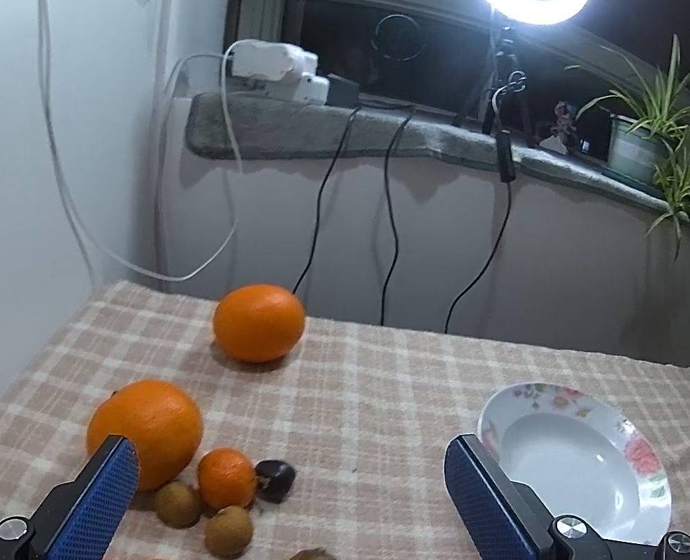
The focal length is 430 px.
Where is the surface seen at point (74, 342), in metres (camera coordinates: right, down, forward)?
(-0.232, 0.050, 0.317)

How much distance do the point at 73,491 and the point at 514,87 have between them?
2.201 ft

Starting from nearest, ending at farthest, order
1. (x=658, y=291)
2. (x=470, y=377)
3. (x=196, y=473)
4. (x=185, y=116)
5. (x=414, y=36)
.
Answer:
(x=196, y=473)
(x=470, y=377)
(x=185, y=116)
(x=658, y=291)
(x=414, y=36)

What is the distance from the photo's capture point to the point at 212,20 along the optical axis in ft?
2.043

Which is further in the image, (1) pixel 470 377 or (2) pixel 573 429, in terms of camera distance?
(1) pixel 470 377

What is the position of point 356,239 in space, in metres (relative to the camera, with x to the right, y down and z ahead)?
(0.017, -0.055, 0.589)

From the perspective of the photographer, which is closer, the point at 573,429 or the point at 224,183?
the point at 573,429

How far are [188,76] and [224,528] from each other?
573 millimetres

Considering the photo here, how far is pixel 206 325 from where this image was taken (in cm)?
38.3

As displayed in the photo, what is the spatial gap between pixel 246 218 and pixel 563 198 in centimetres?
45.4

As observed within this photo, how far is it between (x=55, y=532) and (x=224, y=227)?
542 mm

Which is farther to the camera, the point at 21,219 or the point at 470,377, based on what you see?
the point at 470,377

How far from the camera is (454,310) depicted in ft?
2.098

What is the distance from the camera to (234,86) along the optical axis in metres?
0.563

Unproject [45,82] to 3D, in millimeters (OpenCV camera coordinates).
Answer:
(-228, -166, 254)

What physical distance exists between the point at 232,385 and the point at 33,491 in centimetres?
17.2

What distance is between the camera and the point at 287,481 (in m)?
0.234

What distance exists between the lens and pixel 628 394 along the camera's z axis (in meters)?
0.403

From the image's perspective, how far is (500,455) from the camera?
0.896ft

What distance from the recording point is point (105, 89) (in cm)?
35.5

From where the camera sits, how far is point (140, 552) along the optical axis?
0.578ft

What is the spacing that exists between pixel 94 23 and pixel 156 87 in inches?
7.24

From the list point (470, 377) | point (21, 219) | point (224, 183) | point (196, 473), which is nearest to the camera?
point (196, 473)
